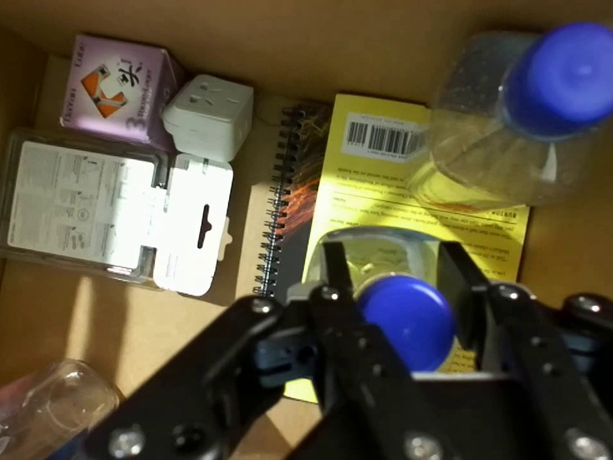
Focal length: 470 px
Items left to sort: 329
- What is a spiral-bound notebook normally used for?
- Writing notes
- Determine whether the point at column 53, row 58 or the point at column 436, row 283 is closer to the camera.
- The point at column 436, row 283
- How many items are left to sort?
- There are 329 items left to sort.
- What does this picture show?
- It shows a black robotic gripper over a cardboard-coloured surface holding bottles, books and small packaged items.
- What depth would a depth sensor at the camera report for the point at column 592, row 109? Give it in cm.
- 12.6 centimetres
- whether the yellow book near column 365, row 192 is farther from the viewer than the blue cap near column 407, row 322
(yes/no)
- Yes
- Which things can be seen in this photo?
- There are clear bottles, a yellow book, a spiral notebook, a purple box, a white plug adapter and a clear plastic package, along with a black gripper.
